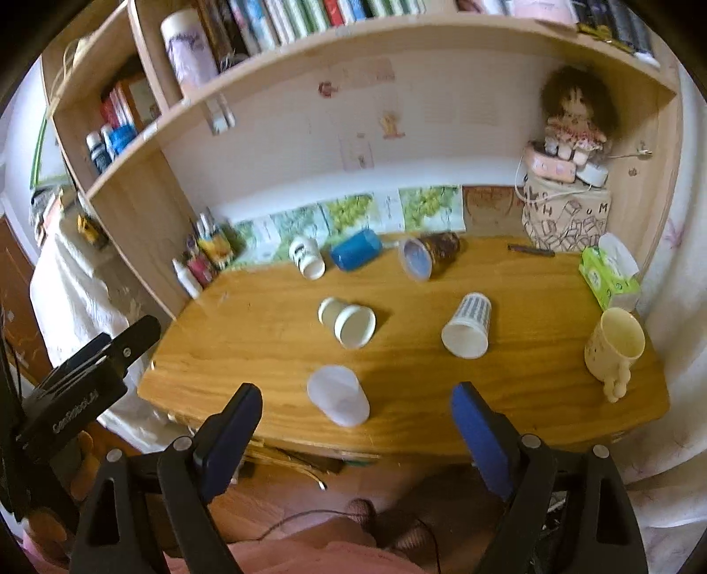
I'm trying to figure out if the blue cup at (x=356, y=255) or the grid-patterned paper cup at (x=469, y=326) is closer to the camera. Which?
The grid-patterned paper cup.

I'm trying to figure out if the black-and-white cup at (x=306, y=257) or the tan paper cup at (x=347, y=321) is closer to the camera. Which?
The tan paper cup.

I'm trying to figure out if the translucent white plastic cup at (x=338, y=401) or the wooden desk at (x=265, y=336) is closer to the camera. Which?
The translucent white plastic cup.

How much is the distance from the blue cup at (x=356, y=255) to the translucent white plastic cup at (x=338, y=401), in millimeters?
359 millimeters.

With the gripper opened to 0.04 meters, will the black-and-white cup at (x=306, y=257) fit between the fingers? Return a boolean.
False

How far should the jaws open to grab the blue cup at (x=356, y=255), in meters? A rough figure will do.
0.07 meters.

